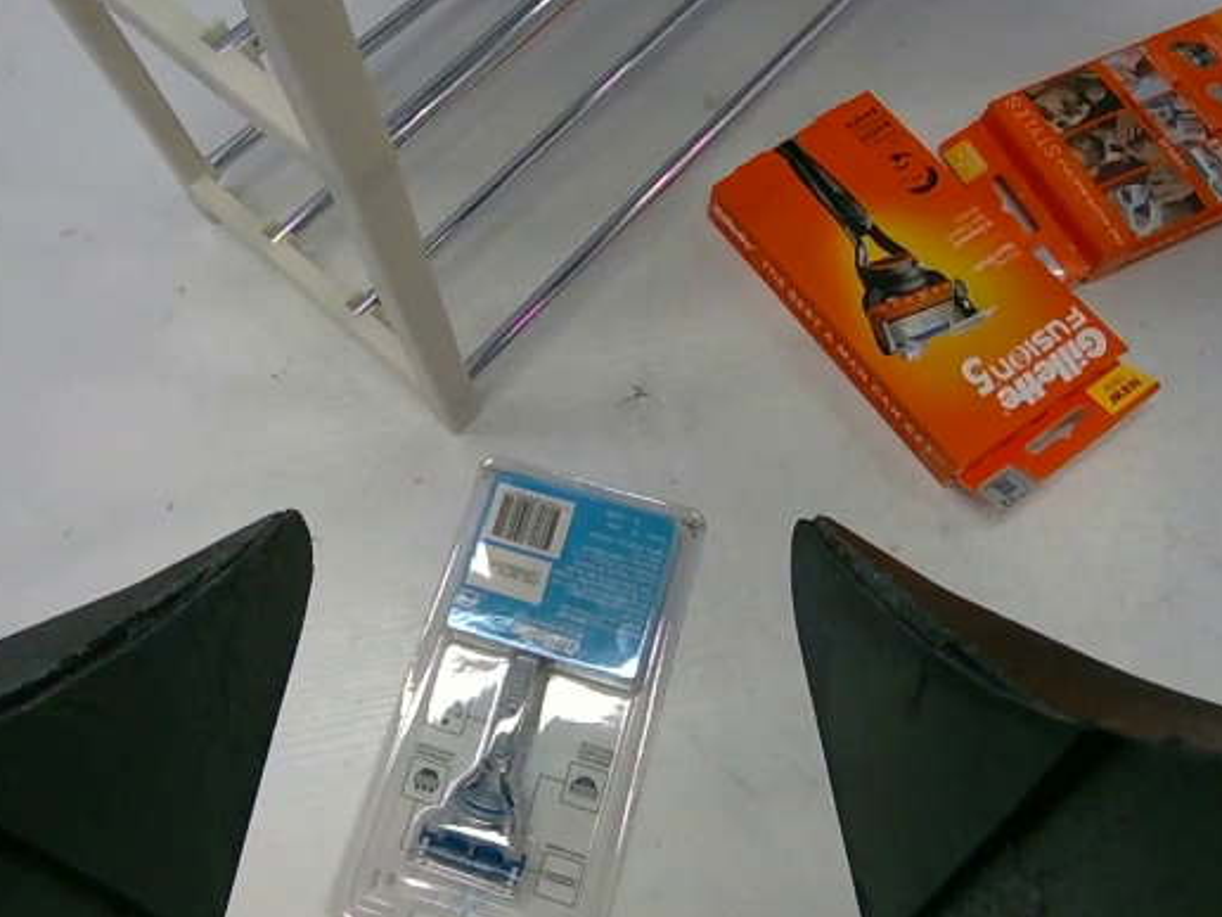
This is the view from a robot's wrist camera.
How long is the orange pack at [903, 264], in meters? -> 0.192 m
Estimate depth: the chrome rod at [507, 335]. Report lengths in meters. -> 0.437 m
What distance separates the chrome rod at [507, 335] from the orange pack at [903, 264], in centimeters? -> 18.4 cm
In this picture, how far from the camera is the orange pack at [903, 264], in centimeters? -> 42.3 cm
